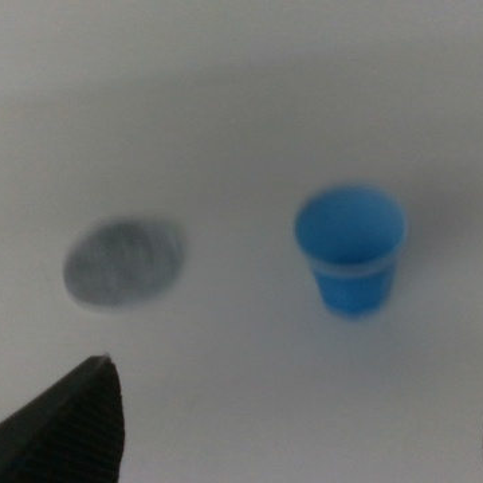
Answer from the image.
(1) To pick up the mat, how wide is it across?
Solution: 9.6 cm
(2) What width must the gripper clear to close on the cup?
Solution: 6.4 cm
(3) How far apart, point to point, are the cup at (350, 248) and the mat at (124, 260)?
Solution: 17.8 cm
